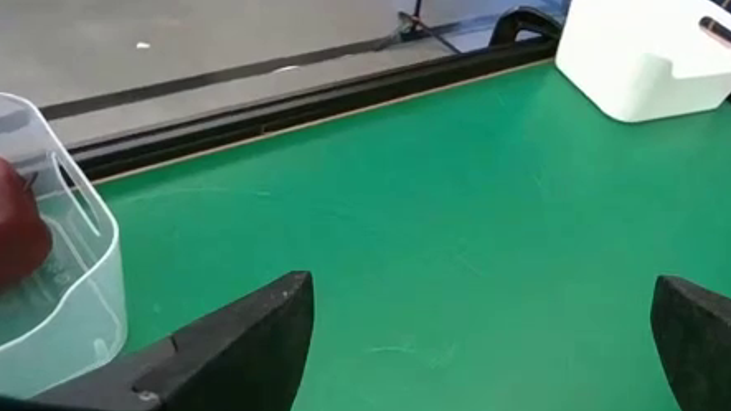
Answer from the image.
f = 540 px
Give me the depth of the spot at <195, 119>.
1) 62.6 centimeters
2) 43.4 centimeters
2

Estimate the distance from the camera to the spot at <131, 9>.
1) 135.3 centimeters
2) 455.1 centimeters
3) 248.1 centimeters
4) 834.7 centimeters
3

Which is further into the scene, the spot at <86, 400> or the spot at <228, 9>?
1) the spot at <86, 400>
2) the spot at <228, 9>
2

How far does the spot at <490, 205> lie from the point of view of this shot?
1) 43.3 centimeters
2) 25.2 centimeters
1

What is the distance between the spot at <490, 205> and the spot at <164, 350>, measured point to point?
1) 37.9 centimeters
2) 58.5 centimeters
1

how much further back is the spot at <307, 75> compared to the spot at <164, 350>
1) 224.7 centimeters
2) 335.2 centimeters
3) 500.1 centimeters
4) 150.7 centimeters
1

